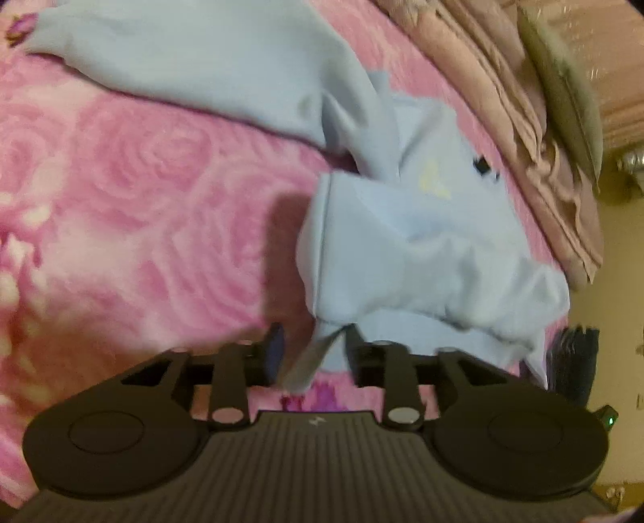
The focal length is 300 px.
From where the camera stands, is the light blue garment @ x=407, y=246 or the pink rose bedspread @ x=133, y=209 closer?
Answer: The pink rose bedspread
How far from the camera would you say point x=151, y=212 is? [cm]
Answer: Around 13.7 centimetres
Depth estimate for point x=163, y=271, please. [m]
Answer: Around 0.135 metres
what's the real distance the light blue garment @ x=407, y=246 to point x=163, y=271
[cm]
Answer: Around 13.6 centimetres
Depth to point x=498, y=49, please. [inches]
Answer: Around 14.9 inches
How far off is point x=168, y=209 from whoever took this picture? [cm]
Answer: Around 14.2 centimetres
